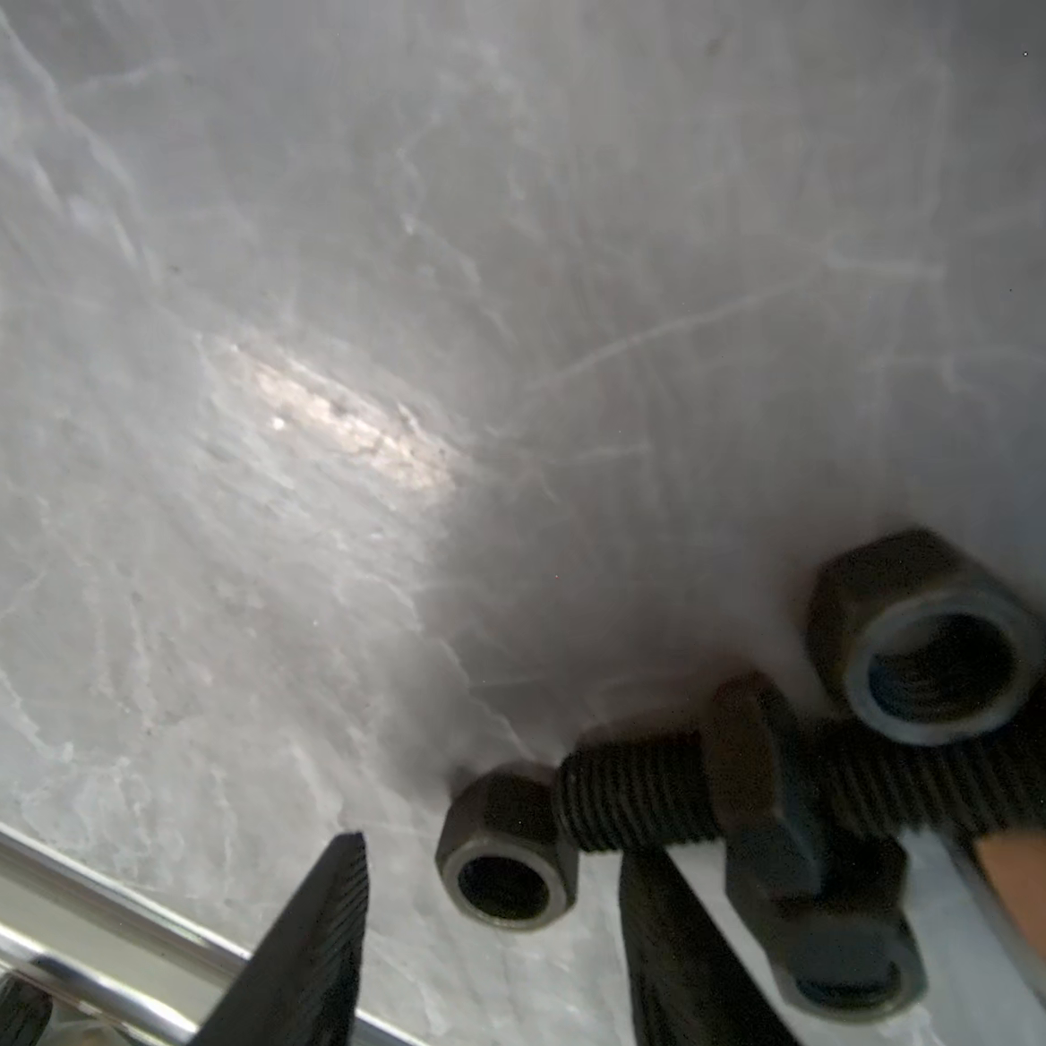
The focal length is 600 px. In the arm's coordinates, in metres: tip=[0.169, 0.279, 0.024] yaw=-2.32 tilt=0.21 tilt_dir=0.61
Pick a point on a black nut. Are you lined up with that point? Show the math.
Black nut: pixel (503, 856)
Where the gripper would land: (487, 866)
Gap right in the image: about 0.001 m
Gap up in the image: about -0.003 m
Image right, in the arm's axes = (cos(yaw), sin(yaw)) = (cos(-2.32), sin(-2.32)) = (-0.681, -0.732)
Image up, in the arm's axes = (-sin(yaw), cos(yaw)) = (0.732, -0.681)
Move = gap right * image right + gap up * image up = 0.001 * (-0.681, -0.732) + (-0.003) * (0.732, -0.681) = (-0.003, 0.001) m
New position = tip + move = (0.169, 0.279) + (-0.003, 0.001) = (0.166, 0.280) m
Length of the move = sqrt((-0.003)^2 + 0.001^2) = 0.003 m
Lined up (within 0.02 m)? 0.003 < 0.02, so yes
